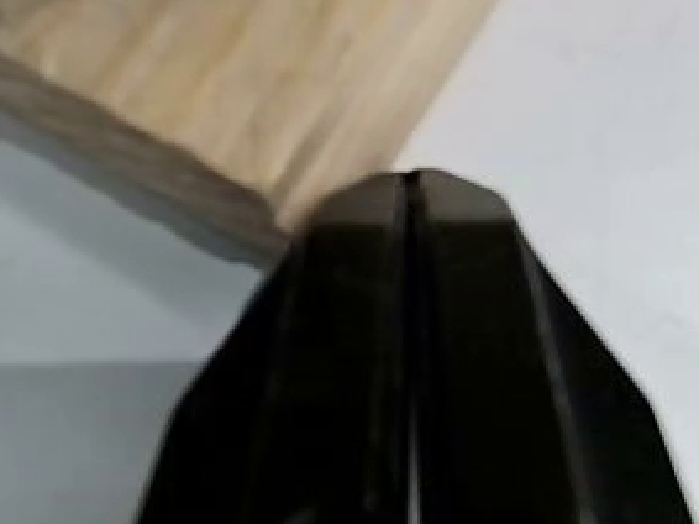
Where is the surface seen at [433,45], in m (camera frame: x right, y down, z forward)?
(0.012, -0.030, 0.100)

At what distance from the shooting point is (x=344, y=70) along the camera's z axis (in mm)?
84

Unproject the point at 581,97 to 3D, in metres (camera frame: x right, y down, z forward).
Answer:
(0.035, -0.025, 0.109)

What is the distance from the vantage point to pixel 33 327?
0.105 meters

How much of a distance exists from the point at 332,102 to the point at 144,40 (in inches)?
0.93

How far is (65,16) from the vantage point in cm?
8.8

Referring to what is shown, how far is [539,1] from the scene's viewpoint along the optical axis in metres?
0.115

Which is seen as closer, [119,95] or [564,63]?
[119,95]

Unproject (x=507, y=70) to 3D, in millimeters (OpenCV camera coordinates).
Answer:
(24, -29, 111)

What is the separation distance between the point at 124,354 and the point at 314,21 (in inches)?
1.99

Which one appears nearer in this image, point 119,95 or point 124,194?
point 119,95

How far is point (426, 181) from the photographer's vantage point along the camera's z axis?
0.088 metres

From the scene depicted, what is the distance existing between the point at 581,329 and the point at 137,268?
63mm

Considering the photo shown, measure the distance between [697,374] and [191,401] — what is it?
0.065m

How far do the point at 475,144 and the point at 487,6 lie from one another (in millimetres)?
23

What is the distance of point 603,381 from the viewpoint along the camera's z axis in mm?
65

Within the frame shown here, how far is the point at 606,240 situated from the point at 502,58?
0.032 meters

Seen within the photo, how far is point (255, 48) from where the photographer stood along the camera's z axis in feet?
0.280

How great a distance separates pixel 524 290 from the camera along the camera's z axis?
7.0 cm

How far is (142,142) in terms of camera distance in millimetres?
89
